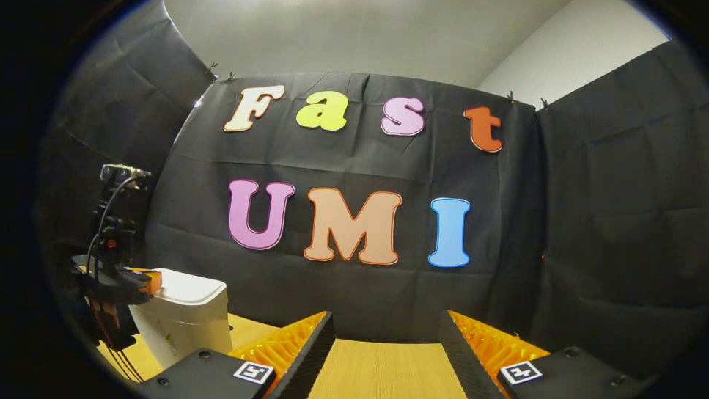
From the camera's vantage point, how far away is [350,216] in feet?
3.031

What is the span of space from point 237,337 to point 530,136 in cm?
165.4

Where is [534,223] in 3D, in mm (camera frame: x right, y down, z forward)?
(803, 99, 860)

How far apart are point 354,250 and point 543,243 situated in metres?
0.854

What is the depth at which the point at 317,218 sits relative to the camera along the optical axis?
932mm

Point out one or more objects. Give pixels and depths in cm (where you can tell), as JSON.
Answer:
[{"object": "light desktop garbage bin", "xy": [182, 324]}, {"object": "wooden desktop", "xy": [377, 387], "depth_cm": 44.0}]

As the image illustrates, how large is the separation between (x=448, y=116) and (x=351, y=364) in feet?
3.930

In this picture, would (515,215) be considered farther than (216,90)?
No

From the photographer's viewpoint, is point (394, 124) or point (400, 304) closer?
point (400, 304)

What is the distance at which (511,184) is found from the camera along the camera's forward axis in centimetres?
90.1

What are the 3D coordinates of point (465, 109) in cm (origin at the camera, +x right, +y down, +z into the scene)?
(52.8, -52.5, 103.6)

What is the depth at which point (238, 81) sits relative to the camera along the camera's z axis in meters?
1.130

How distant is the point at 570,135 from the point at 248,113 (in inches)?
61.19

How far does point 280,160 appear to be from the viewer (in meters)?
0.983

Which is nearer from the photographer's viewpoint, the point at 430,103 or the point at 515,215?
the point at 515,215

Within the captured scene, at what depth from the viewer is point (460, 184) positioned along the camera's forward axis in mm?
927

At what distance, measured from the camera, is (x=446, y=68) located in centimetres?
198.1

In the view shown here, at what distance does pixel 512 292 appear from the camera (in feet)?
2.578
